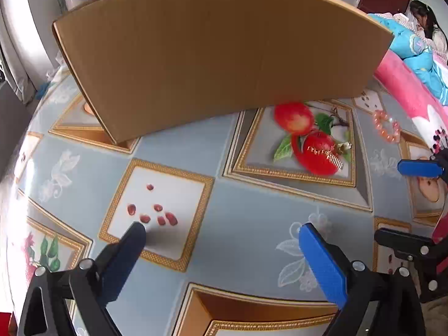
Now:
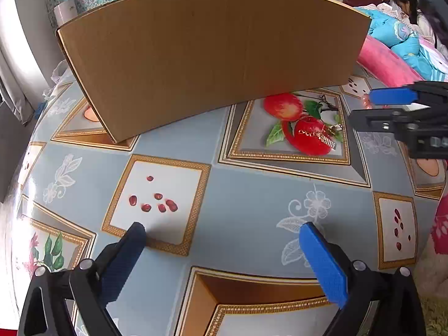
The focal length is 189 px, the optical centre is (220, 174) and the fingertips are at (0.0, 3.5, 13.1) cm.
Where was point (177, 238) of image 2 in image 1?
[175, 253]
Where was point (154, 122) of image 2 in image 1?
[156, 124]
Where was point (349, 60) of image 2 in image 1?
[365, 74]
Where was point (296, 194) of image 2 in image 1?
[298, 215]
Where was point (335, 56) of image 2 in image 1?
[353, 70]
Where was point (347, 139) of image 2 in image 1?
[354, 159]
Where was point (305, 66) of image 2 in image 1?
[322, 78]
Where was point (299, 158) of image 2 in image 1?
[306, 177]
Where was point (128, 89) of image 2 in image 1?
[130, 92]
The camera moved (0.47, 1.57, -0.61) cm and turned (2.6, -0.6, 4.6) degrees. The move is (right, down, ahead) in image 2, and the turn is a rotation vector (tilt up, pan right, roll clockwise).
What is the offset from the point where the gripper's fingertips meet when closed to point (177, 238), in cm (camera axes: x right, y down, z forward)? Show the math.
In image 1: (175, 253)
Lens distortion: too large to triangulate
Estimated depth ≈ 11.1 cm
Right of the camera ≈ -2.7 cm
Down from the camera ≈ 4.0 cm
Offset = (right, down, depth) - fingertips = (-2.7, 4.0, 11.1) - (0.0, 3.5, 13.1) = (-2.7, 0.5, -2.0) cm
Between the fingers? maybe
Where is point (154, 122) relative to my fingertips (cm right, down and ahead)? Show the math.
In image 1: (156, 124)
Lens distortion: too large to triangulate
Estimated depth ≈ 14.8 cm
Right of the camera ≈ -5.6 cm
Down from the camera ≈ -4.4 cm
Offset = (right, down, depth) - fingertips = (-5.6, -4.4, 14.8) - (0.0, 3.5, 13.1) = (-5.6, -7.9, 1.7) cm
Between the fingers? no
